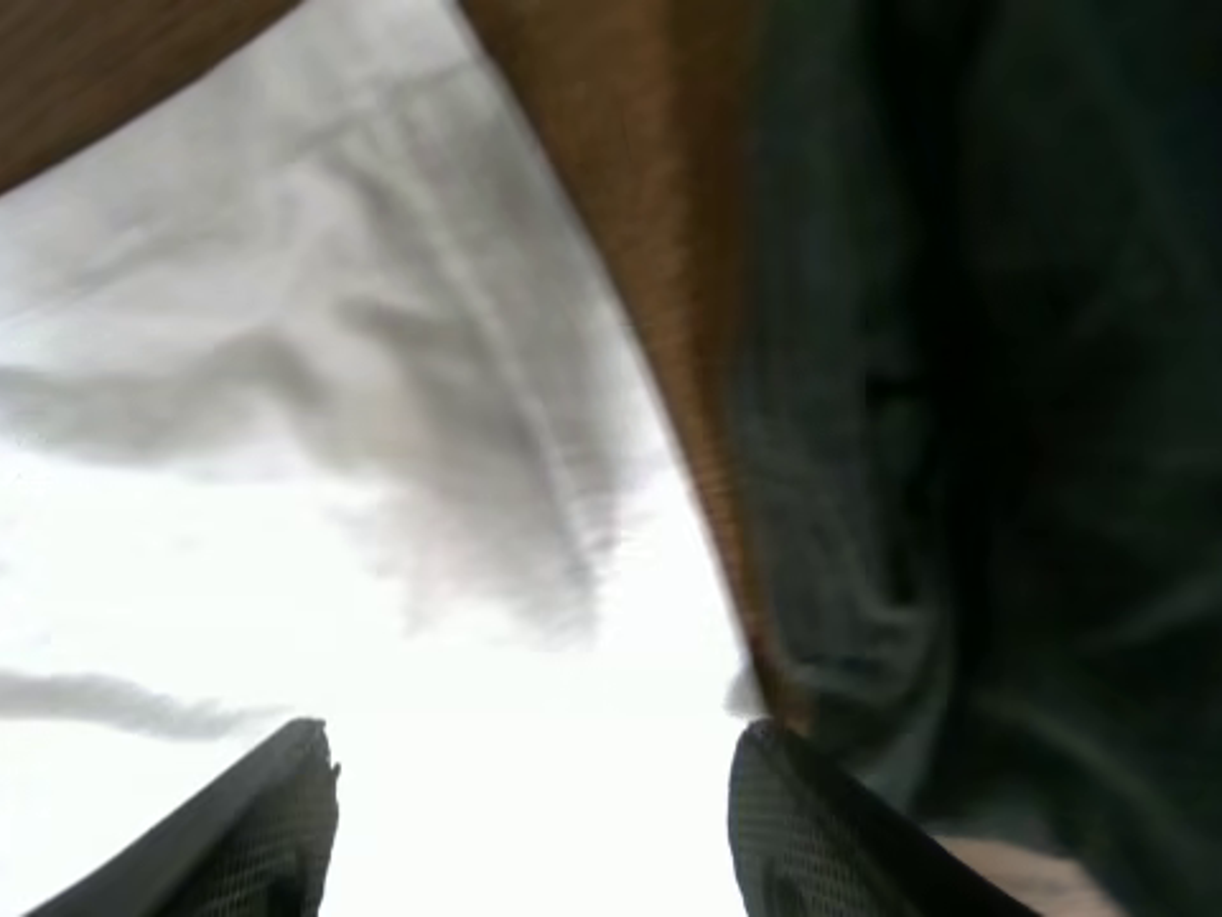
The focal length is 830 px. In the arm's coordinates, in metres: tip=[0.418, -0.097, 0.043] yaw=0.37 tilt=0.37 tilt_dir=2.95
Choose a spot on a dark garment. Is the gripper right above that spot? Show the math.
Dark garment: pixel (1045, 390)
Going straight down, the gripper lands at: (624, 594)
Error right in the image ≈ 0.058 m
Error up in the image ≈ 0.039 m
Image right, in the arm's axes = (cos(yaw), sin(yaw)) = (cos(0.37), sin(0.37)) = (0.932, 0.362)
Image up, in the arm's axes = (-sin(yaw), cos(yaw)) = (-0.362, 0.932)
Move = error right × image right + error up × image up = 0.058 × (0.932, 0.362) + 0.039 × (-0.362, 0.932) = (0.040, 0.057) m
Target = tip + move = (0.418, -0.097) + (0.040, 0.057) = (0.458, -0.040) m
Distance to move = √(0.040² + 0.057²) = 0.070 m
Lined up (within 0.02 m)? 0.070 ≥ 0.02, so no
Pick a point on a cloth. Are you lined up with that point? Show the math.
Cloth: pixel (202, 467)
Going straight down, the gripper lands at: (624, 594)
Error right in the image ≈ -0.085 m
Error up in the image ≈ 0.015 m
Image right, in the arm's axes = (cos(yaw), sin(yaw)) = (cos(0.37), sin(0.37)) = (0.932, 0.362)
Image up, in the arm's axes = (-sin(yaw), cos(yaw)) = (-0.362, 0.932)
Move = error right × image right + error up × image up = -0.085 × (0.932, 0.362) + 0.015 × (-0.362, 0.932) = (-0.085, -0.017) m
Target = tip + move = (0.418, -0.097) + (-0.085, -0.017) = (0.333, -0.114) m
Distance to move = √((-0.085)² + (-0.017)²) = 0.087 m
Lined up (within 0.02 m)? 0.087 ≥ 0.02, so no
